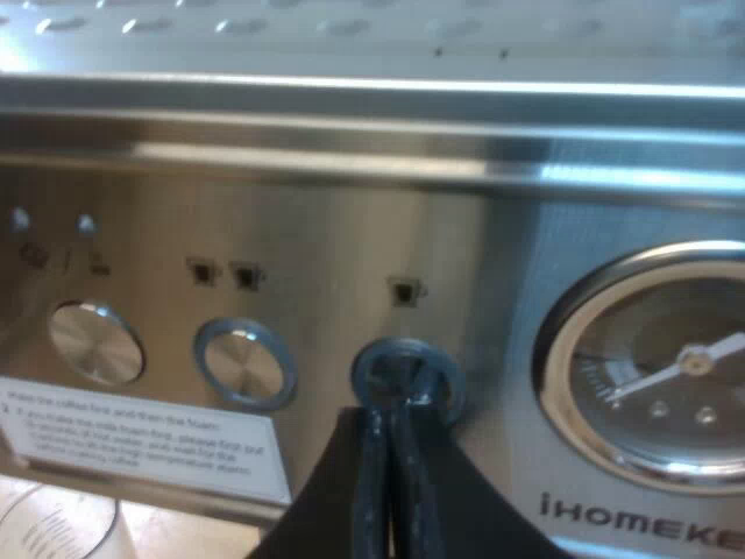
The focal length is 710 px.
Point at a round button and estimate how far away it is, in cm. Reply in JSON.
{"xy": [91, 337], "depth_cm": 13.3}
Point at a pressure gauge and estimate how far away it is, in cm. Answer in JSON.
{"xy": [640, 348], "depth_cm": 10.6}
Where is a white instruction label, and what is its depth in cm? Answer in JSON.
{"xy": [218, 451], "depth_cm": 14.3}
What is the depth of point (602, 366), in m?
0.11
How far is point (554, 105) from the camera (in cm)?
8.7
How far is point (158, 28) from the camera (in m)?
0.11
